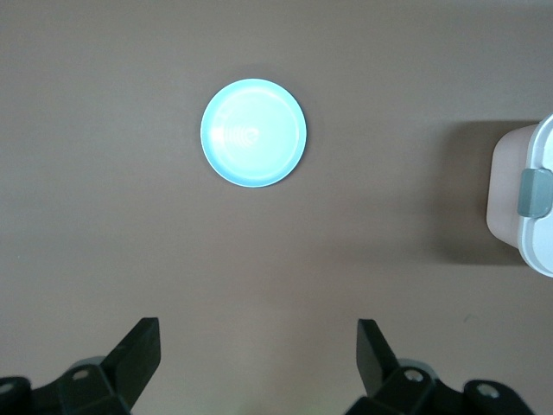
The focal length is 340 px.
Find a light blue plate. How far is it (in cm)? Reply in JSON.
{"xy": [253, 132], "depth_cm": 59.1}
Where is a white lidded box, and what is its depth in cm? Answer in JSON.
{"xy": [518, 199], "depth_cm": 45.5}
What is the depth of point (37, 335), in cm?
67.7
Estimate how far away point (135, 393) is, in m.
0.124
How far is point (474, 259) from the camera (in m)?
0.614
